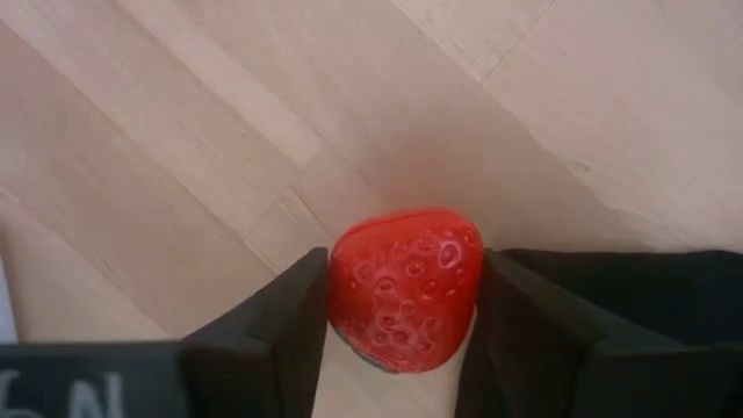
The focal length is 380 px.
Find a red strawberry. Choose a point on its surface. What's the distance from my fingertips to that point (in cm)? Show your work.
Where the fingertips would meet: at (406, 270), depth ~ 10.9 cm
Red strawberry: at (406, 259), depth ~ 9.3 cm
Forward = object depth - fingertip depth = 9.3 - 10.9 = -1.6 cm
Right of the fingertips ~ -0.2 cm
Down from the fingertips ~ -0.5 cm
Straight-line distance = sqrt(forward**2 + right**2 + down**2) = sqrt((-1.6)**2 + (-0.2)**2 + (-0.5)**2) = 1.7 cm
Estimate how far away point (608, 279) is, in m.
0.114
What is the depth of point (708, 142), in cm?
12.0
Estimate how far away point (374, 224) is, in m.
0.102
